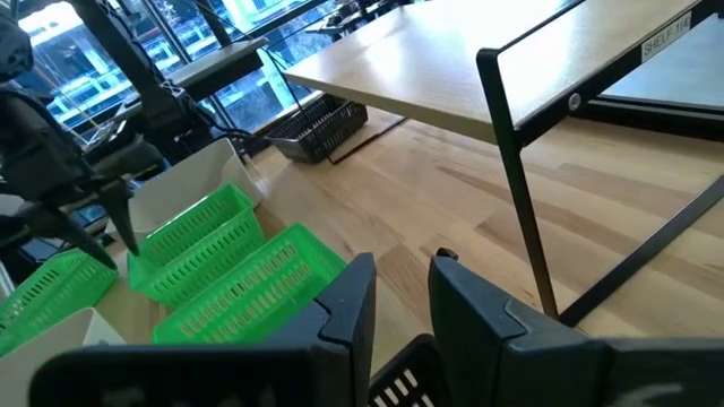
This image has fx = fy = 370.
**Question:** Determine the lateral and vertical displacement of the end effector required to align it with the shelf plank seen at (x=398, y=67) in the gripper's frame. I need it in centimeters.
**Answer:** You'd move 1.3 cm right and 5.6 cm up.

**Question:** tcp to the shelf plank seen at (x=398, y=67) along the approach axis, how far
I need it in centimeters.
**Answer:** 21.1 cm from the fingertips.

